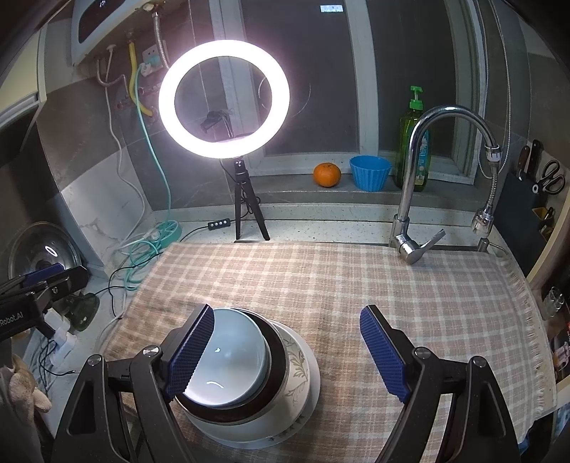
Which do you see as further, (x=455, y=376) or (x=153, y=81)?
(x=153, y=81)

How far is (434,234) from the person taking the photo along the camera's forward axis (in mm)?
505

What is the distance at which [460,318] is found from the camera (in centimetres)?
29.0

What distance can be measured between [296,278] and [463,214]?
531 millimetres

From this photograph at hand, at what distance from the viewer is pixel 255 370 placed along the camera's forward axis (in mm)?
180

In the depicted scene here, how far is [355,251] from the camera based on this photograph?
45.3cm

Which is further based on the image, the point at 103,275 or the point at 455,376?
the point at 103,275

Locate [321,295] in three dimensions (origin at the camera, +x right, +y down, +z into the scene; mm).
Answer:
(62, 85, 381)

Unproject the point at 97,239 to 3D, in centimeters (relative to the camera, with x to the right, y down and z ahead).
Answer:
(-57.2, -2.3, 48.6)

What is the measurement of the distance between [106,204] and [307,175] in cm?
65.4

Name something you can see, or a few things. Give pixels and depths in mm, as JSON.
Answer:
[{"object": "dark bowl", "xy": [276, 356], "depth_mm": 211}]

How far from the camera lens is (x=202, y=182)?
613 millimetres

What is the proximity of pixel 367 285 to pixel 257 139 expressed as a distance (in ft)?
1.187

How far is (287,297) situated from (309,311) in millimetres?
51

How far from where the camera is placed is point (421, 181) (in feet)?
1.604

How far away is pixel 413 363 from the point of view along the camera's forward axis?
0.065 metres

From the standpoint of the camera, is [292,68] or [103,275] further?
[103,275]

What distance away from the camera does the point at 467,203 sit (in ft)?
1.555
